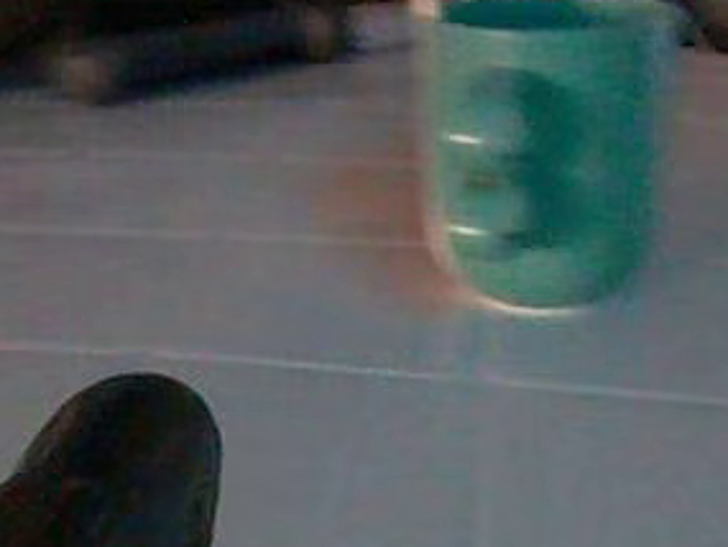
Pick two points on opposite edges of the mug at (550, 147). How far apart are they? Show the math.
Actual size ≈ 7.1 cm
Edge pixels: (425, 134), (659, 160)
Size in pixels = sqrt((659 - 425)^2 + (160 - 134)^2) = 235 px
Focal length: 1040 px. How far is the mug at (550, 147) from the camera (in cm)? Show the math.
Depth = focal length * actual size / size in pixels = 1040 * 7.1 / 235 = 31.4 cm
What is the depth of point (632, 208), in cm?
32.1
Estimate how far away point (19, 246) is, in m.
0.408
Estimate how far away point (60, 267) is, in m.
0.389
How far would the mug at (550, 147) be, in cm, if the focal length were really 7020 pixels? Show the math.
Depth = focal length * actual size / size in pixels = 7020 * 7.1 / 235 = 212.1 cm
